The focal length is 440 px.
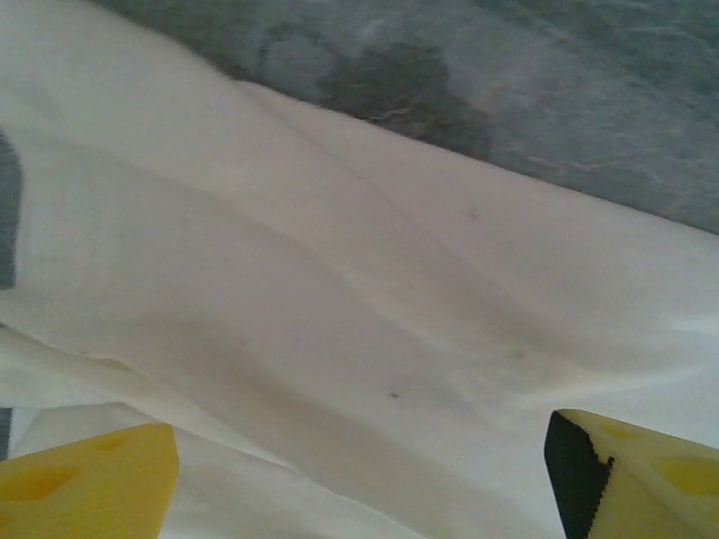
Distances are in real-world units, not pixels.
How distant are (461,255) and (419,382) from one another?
0.129 ft

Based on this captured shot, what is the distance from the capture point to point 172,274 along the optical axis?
0.12 meters

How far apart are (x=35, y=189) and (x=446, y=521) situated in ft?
0.51

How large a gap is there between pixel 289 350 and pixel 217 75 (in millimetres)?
73

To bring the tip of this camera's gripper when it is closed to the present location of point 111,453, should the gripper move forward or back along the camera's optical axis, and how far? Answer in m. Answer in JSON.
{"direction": "back", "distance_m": 0.018}

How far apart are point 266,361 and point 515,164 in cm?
8.4

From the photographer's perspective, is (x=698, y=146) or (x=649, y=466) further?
(x=698, y=146)

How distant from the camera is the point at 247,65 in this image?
0.10 metres

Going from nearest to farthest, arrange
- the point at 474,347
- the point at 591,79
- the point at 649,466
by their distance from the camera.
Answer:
1. the point at 649,466
2. the point at 591,79
3. the point at 474,347

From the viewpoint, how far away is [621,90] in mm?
96

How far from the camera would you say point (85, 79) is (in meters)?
0.10

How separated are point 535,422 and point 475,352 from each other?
0.099 feet

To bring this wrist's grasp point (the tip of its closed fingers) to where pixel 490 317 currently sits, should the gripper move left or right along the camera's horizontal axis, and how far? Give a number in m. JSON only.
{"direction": "right", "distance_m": 0.035}

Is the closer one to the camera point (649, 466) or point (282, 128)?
point (649, 466)

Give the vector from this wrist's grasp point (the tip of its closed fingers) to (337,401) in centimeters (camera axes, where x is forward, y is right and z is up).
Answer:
(3.6, -0.6, -0.4)

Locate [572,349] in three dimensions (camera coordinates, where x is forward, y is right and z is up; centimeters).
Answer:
(11.9, 5.9, -2.1)

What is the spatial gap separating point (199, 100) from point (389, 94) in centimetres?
4.4

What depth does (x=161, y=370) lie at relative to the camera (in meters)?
0.13

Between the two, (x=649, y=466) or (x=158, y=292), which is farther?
(x=158, y=292)

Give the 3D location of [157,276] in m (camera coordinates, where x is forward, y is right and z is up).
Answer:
(0.119, -0.053, -0.002)

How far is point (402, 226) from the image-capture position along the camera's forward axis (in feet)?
0.36

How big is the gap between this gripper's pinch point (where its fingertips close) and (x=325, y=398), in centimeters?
3.8

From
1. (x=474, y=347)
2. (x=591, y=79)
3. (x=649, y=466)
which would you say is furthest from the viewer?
(x=474, y=347)

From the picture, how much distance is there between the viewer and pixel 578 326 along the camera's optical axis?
116 mm

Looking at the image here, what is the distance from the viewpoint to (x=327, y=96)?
0.10 meters

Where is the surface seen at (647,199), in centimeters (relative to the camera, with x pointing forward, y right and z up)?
(10.4, 7.0, 1.7)

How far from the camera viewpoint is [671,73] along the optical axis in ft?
0.31
